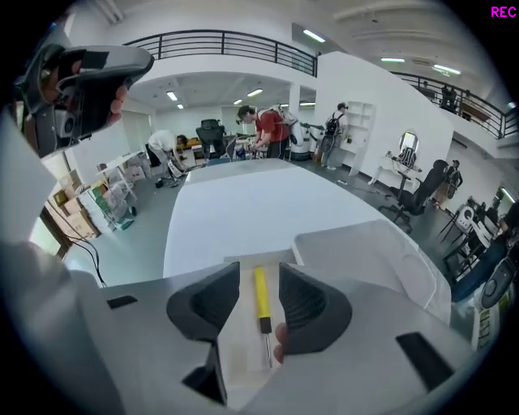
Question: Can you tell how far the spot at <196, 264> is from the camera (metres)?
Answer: approximately 0.223 m

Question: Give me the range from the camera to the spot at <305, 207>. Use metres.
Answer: approximately 0.379 m

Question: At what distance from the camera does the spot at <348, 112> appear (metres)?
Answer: approximately 2.181 m

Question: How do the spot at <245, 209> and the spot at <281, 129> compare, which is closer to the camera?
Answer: the spot at <245, 209>

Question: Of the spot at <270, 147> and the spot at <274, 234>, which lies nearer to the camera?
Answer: the spot at <274, 234>

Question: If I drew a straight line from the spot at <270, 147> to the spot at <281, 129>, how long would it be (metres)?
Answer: approximately 0.284 m

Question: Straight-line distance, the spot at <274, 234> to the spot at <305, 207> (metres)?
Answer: approximately 0.155 m

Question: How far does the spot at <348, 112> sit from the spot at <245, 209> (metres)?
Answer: approximately 3.675 m

